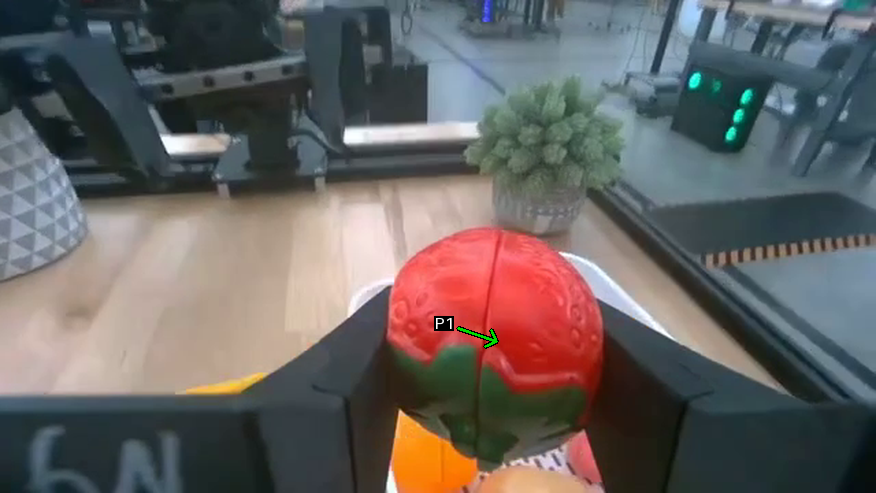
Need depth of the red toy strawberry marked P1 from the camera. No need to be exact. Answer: 7 cm.
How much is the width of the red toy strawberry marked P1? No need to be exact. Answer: 4 cm.
